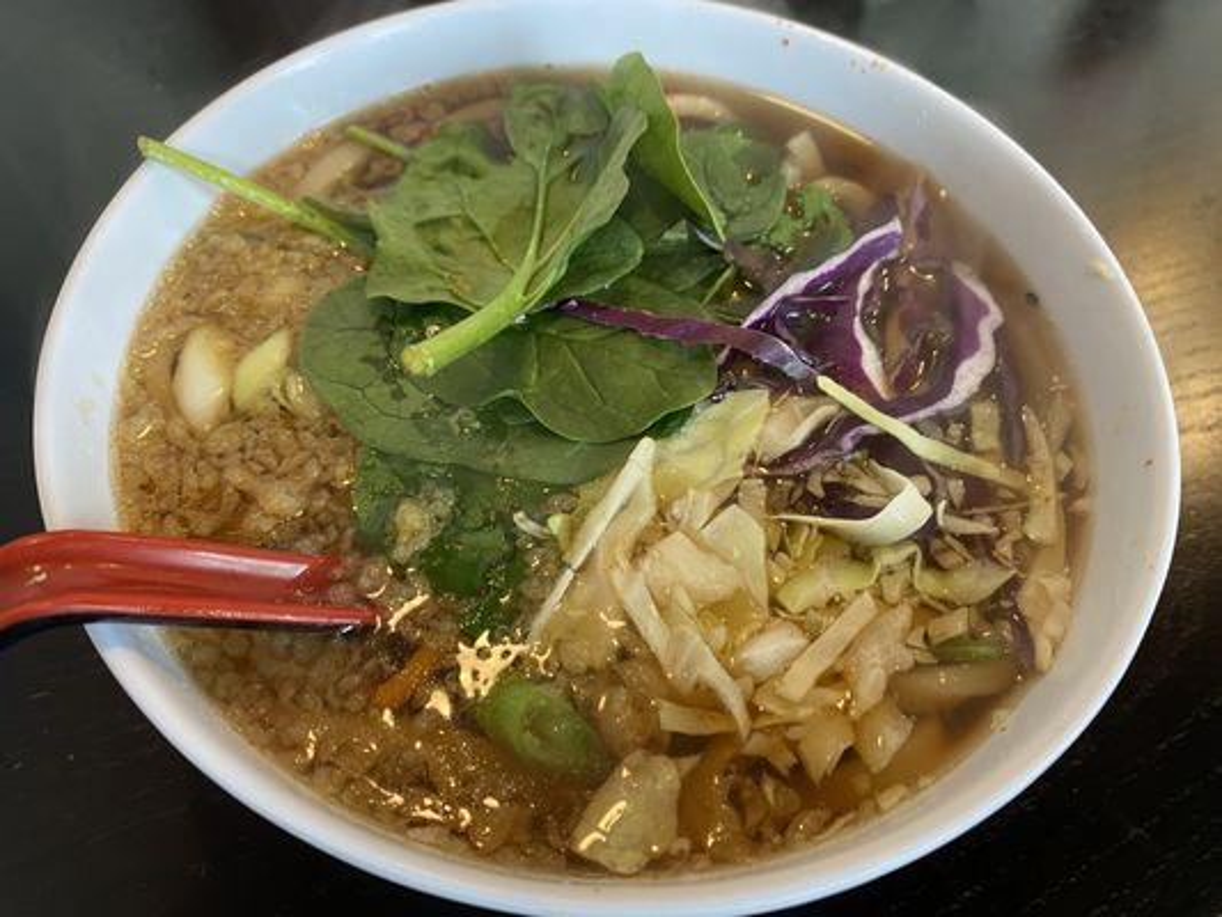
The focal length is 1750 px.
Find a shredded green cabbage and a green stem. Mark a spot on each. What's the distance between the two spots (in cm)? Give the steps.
Shredded green cabbage: pixel (922, 441), depth ~ 28.6 cm
Green stem: pixel (253, 193), depth ~ 29.7 cm
Gap across the image ~ 11.9 cm
Depth gap = 29.7 - 28.6 = 1.1 cm
Total distance = sqrt(gap across the image**2 + depth gap**2) = sqrt(11.9**2 + 1.1**2) = 12.0 cm
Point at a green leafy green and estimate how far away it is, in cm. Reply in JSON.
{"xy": [420, 416], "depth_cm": 28.5}
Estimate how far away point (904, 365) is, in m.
0.300
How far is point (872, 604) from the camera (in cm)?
27.6
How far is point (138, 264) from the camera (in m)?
0.299
